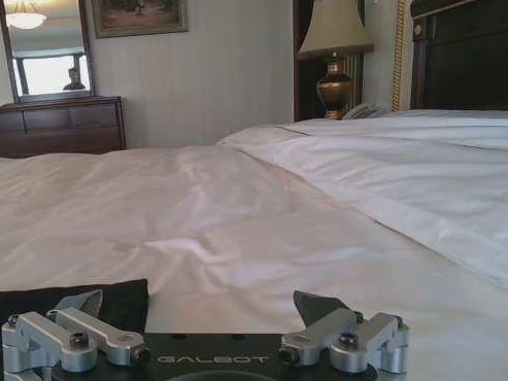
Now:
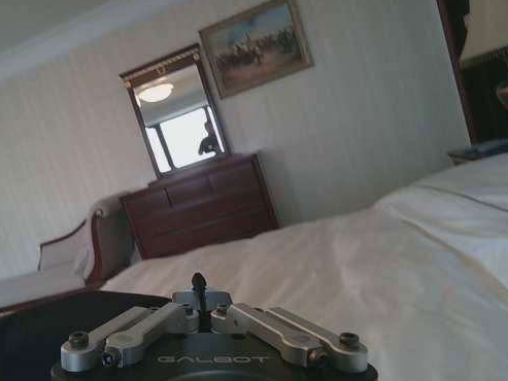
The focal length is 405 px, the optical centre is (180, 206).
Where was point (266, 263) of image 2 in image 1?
[118, 160]
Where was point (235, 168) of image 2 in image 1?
[98, 106]
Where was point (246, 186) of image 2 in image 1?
[106, 127]
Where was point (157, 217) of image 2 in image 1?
[8, 140]
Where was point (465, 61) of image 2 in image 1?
[302, 53]
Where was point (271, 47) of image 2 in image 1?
[153, 2]
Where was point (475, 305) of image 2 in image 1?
[268, 178]
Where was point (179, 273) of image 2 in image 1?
[33, 163]
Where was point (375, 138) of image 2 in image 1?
[225, 111]
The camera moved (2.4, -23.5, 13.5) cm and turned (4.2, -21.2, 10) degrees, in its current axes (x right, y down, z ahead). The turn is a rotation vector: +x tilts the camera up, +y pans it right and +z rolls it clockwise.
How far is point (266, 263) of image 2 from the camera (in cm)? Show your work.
Match in image 1: (118, 160)
Lens distortion: small
Without the rotation = (118, 160) rotated by (-4.2, 21.2, -10) degrees = (264, 188)
Shift in y = 188 - 263 = -75 px
Pixels from centre = 188 - 206 = -18 px
Depth = (focal length * move down - pixels from centre * move ahead) / shift = (405 * (-23.5) - (-18) * 13.5) / (-75) = (-9517.5 - (-243)) / (-75) = -9274.5 / (-75) = 123.7 cm
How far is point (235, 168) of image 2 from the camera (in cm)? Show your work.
Match in image 1: (98, 106)
Lens distortion: small
Without the rotation = (98, 106) rotated by (-4.2, 21.2, -10) degrees = (236, 140)
Shift in y = 140 - 168 = -28 px
Pixels from centre = 140 - 206 = -66 px
Depth = (focal length * move down - pixels from centre * move ahead) / shift = (405 * (-23.5) - (-66) * 13.5) / (-28) = (-9517.5 - (-891)) / (-28) = -8626.5 / (-28) = 308.1 cm
